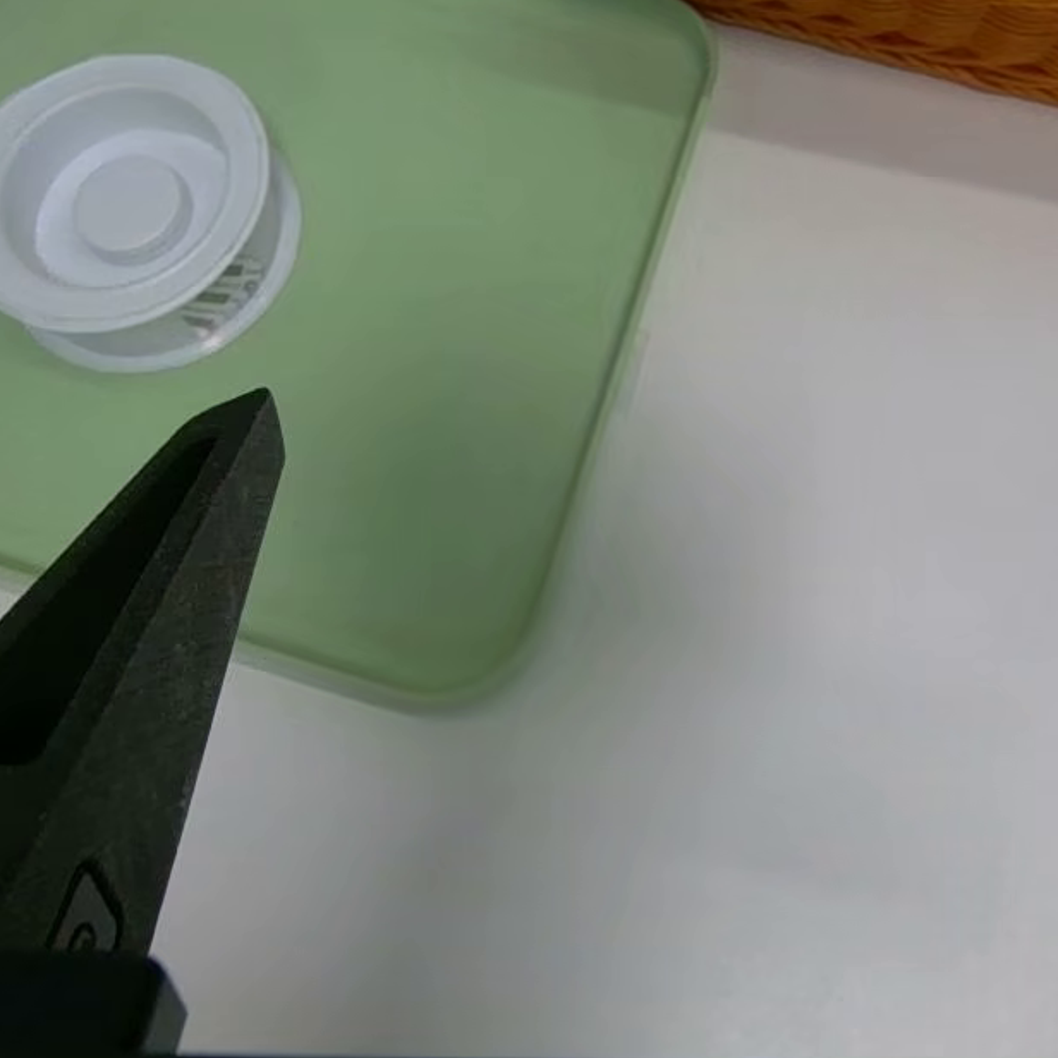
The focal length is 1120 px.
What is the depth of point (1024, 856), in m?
0.32
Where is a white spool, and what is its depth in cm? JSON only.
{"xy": [126, 218], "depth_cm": 37.1}
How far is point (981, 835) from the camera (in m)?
0.32
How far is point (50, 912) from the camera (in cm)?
6.9
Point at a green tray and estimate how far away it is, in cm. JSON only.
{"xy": [478, 85], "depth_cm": 41.1}
